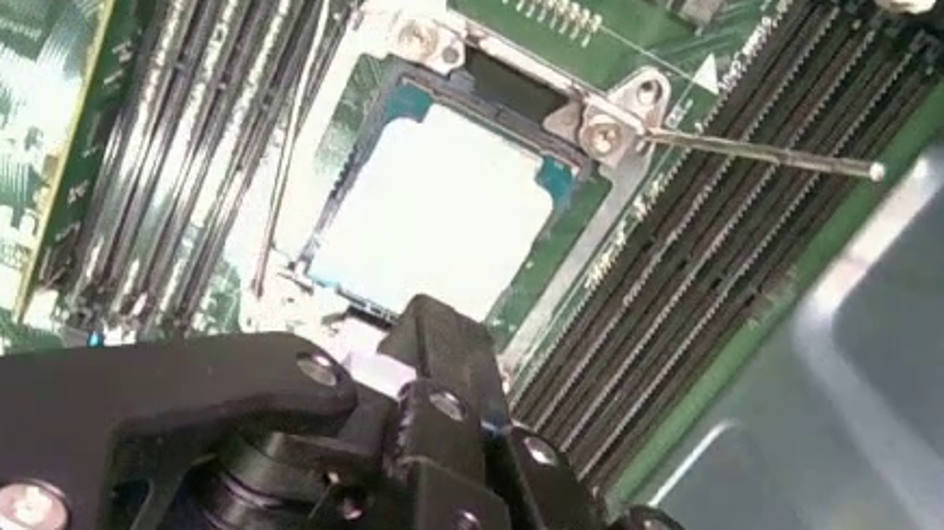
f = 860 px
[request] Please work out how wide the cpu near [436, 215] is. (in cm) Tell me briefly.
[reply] The real width of the cpu near [436, 215] is roughly 4.5 cm.
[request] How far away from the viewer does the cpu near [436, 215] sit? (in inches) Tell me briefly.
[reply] Seen from the camera, the cpu near [436, 215] lies at a depth of 7.9 in.
